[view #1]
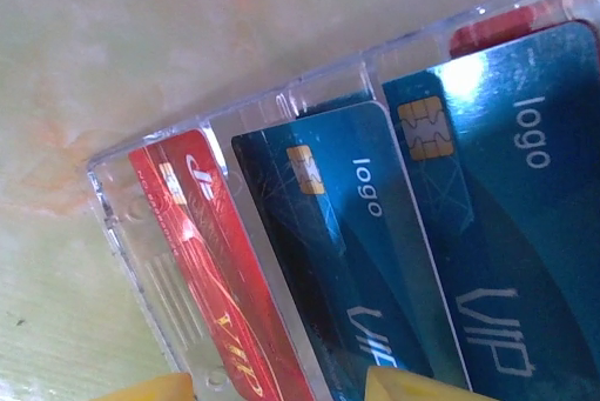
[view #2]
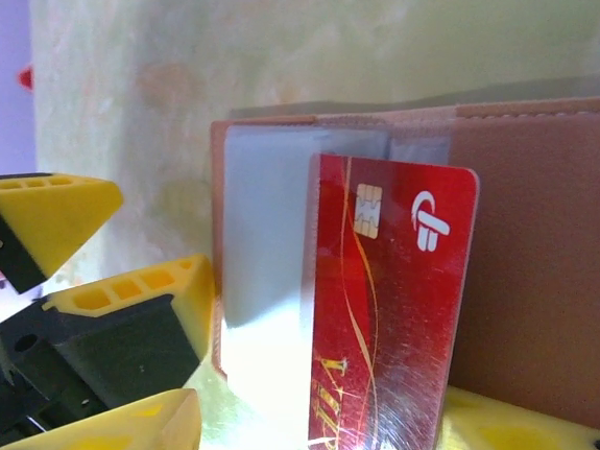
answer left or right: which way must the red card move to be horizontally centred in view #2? left
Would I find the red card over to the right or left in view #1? left
